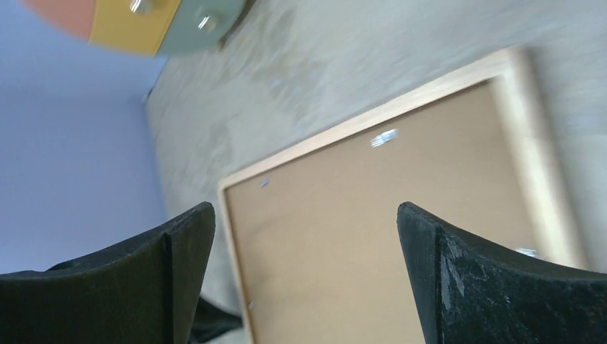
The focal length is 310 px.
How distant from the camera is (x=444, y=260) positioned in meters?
0.099

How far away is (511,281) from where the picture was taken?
0.066 meters

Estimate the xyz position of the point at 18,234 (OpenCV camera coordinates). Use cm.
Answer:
(-58.4, 11.5, 61.7)

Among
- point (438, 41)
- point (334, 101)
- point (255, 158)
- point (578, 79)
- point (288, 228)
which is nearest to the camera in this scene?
point (578, 79)

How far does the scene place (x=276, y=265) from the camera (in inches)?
17.20

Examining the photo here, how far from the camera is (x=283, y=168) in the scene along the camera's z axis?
0.405 m

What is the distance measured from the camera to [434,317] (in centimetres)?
10.8

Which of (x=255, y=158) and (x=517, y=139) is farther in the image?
(x=255, y=158)

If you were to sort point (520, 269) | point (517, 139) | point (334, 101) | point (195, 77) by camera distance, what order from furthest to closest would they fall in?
point (195, 77)
point (334, 101)
point (517, 139)
point (520, 269)

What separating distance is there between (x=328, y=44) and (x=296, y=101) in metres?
0.075

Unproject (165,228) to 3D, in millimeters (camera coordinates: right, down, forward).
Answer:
(-50, 18, 107)

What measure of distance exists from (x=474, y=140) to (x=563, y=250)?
90 millimetres

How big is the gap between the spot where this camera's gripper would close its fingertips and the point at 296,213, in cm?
24.6

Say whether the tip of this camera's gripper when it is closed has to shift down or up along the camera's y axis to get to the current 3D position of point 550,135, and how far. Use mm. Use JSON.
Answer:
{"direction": "up", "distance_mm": 42}

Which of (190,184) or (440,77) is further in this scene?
(190,184)

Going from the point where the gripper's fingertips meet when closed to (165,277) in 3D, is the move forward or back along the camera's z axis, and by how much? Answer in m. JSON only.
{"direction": "back", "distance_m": 0.051}

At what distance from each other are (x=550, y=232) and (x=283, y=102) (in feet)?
0.984

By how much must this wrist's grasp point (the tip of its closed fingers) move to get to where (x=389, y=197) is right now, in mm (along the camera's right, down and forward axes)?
(77, 3, 140)

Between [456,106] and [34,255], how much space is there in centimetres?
80.2

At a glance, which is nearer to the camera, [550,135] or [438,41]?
[550,135]

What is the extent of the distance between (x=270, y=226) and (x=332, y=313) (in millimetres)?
145

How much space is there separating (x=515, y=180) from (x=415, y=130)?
84 millimetres

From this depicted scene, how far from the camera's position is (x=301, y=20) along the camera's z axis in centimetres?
35.4

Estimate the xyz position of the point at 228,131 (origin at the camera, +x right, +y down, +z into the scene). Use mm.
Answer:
(-130, -74, 502)

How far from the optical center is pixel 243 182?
48.2 cm

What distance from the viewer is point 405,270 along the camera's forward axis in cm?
28.4

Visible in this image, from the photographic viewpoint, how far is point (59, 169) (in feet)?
2.255
